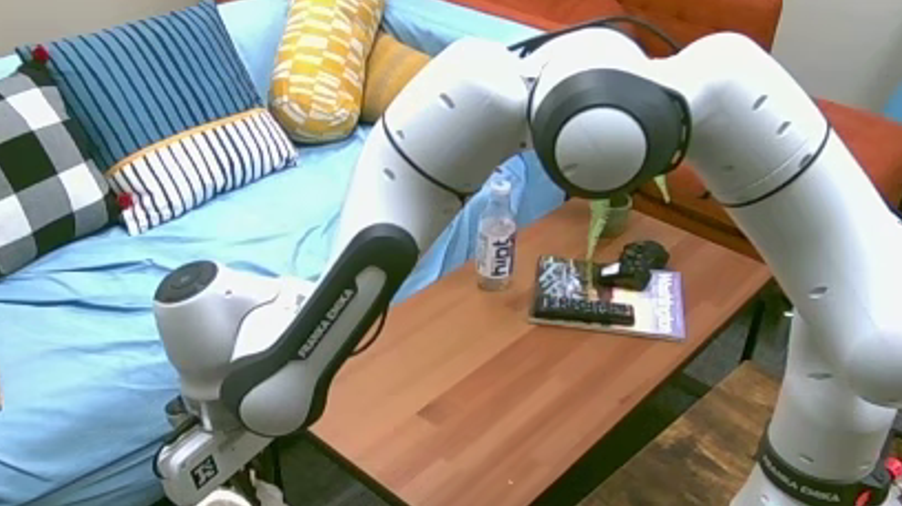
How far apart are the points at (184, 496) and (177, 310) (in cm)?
22.2
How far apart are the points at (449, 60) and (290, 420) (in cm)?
35.9
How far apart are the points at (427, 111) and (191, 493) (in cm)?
49.9
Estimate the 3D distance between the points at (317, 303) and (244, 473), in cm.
33.5
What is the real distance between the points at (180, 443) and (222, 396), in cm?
7.4
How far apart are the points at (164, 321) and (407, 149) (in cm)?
30.7
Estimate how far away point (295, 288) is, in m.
0.901
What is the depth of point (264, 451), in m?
1.040
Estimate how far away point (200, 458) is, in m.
0.953
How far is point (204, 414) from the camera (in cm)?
93.4
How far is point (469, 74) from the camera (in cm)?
73.1
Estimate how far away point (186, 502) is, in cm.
95.5
